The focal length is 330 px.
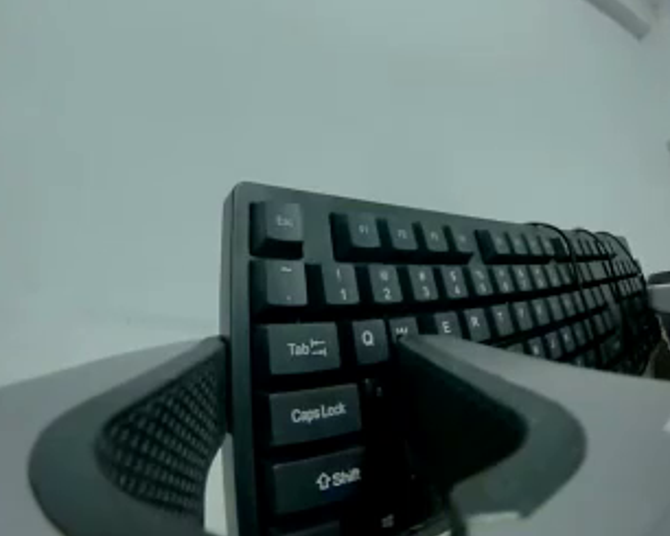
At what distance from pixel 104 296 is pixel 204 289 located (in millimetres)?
157

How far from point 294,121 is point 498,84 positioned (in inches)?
19.90

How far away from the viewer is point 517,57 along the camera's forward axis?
669mm

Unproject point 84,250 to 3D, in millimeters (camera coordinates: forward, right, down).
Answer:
(433, -381, -9)

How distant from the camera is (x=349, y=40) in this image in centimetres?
53.5

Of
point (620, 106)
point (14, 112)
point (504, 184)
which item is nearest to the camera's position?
point (14, 112)

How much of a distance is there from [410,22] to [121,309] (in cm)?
78.0

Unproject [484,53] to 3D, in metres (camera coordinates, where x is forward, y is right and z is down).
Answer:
(0.635, 0.369, -0.488)

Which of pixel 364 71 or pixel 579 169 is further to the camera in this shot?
pixel 579 169

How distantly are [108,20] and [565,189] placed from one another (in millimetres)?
1066

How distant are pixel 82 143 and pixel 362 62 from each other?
524 mm

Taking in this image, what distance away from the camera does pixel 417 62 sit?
1.903 feet

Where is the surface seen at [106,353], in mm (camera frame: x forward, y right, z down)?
(454, -343, 147)

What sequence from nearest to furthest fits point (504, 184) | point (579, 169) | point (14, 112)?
1. point (14, 112)
2. point (504, 184)
3. point (579, 169)

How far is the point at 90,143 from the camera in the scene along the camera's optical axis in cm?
42.0

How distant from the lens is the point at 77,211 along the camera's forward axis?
42.5 cm

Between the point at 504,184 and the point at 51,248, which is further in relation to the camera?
the point at 504,184

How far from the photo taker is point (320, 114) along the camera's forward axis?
527mm

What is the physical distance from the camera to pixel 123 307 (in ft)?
1.501

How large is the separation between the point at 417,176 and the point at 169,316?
485mm

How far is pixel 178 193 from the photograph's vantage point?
47.0cm

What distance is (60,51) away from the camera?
0.381 metres

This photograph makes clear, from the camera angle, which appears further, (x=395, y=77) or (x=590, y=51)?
(x=590, y=51)
